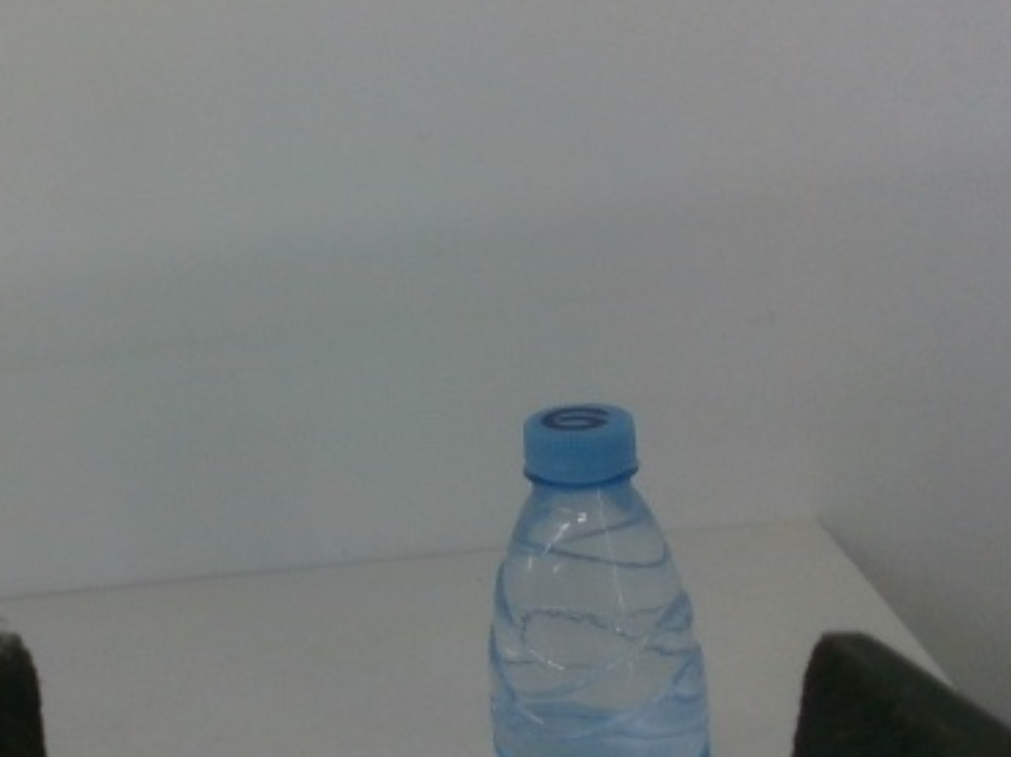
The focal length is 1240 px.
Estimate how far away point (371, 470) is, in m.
0.655
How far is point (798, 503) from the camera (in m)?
0.657
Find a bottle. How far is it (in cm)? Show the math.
Position in the image: (593, 648)
Edges: (492, 652), (697, 645)
Apparent size = √((697 - 492)² + (652 - 645)²) = 205 px
Actual size ≈ 6.0 cm
Distance from the camera = focal length × actual size / apparent size = 1240 × 6.0 / 205 = 36.3 cm
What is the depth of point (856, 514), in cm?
65.8
